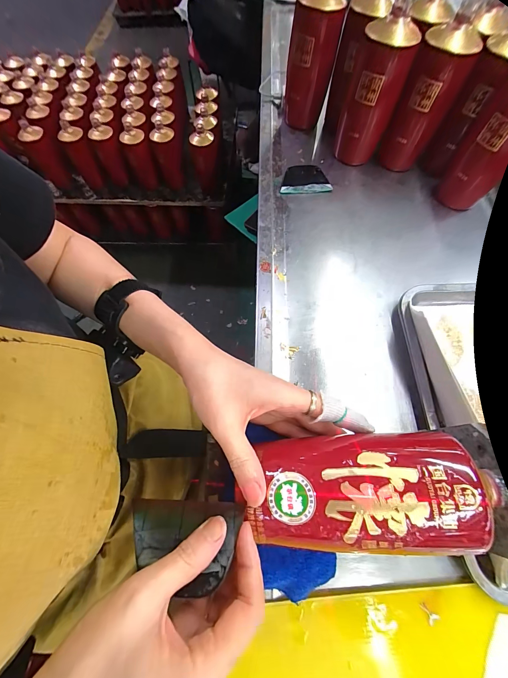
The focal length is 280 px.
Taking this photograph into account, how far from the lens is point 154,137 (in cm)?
86.3

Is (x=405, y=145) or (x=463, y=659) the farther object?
(x=405, y=145)

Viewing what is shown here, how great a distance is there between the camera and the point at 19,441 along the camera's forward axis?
12.1cm

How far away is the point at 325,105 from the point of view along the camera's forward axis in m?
0.59

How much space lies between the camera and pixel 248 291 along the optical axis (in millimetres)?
1244

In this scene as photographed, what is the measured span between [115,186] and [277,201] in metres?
0.84

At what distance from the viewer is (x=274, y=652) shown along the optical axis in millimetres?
242

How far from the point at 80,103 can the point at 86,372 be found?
118.8cm

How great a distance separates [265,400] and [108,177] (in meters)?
1.13

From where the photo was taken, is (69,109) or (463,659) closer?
(463,659)

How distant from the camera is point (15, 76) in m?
1.00

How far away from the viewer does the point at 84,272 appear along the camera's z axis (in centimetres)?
27.9

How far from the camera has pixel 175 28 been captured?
1.85 m

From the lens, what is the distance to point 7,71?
100.1cm

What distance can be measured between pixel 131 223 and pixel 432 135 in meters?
1.06

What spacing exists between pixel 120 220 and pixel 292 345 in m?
1.09

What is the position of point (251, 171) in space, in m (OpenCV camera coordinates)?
(-0.017, -0.920, 1.539)

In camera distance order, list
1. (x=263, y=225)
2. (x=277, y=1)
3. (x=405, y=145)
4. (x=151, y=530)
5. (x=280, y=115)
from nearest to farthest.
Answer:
(x=151, y=530)
(x=263, y=225)
(x=405, y=145)
(x=280, y=115)
(x=277, y=1)

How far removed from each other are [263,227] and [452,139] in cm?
37.6

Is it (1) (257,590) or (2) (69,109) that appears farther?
(2) (69,109)

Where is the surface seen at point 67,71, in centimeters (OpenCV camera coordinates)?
(-67.4, -96.5, 100.9)

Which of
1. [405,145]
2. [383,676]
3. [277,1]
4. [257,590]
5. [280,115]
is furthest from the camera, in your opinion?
[277,1]

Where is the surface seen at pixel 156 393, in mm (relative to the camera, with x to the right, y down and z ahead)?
(-127, 70, 362)
